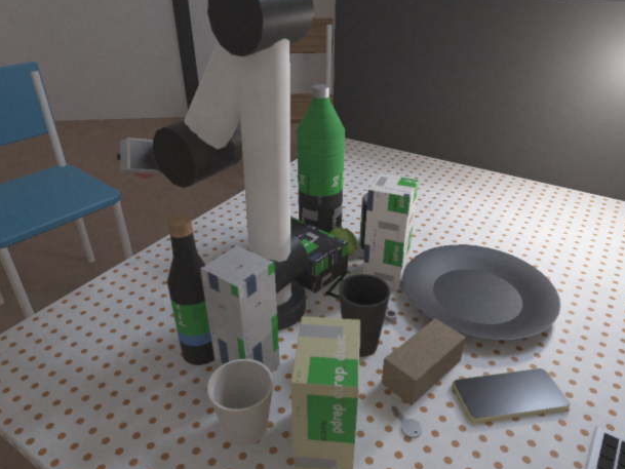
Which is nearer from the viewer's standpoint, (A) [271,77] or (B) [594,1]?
(A) [271,77]

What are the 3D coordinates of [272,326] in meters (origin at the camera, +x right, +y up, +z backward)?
(-0.055, -0.126, -0.656)

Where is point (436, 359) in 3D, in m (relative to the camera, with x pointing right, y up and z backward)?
(0.168, -0.169, -0.650)

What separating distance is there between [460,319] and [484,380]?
12.6 cm

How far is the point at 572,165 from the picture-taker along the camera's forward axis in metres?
1.158

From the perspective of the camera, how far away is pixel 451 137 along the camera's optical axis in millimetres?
1292

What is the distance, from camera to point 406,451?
591 mm

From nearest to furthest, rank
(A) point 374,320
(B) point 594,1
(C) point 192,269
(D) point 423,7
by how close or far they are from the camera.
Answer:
(C) point 192,269 < (A) point 374,320 < (B) point 594,1 < (D) point 423,7

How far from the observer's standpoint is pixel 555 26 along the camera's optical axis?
1.048 m

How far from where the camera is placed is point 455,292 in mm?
841

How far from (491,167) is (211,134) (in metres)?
0.883

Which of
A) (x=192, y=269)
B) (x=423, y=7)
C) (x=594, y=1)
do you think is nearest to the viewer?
(x=192, y=269)

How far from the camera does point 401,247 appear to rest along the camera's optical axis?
80.8 centimetres

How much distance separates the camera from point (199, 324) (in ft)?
2.195

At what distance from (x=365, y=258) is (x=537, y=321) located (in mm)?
291

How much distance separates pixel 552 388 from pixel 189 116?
612 mm

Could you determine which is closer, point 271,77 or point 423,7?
point 271,77

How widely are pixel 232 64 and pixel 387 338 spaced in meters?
0.461

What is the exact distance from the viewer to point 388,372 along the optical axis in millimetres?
657

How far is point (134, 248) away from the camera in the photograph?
221.4 centimetres

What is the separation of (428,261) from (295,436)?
0.475 meters

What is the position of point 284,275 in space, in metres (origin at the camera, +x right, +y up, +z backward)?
(-0.042, -0.062, -0.730)

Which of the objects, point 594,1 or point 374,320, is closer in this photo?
point 374,320
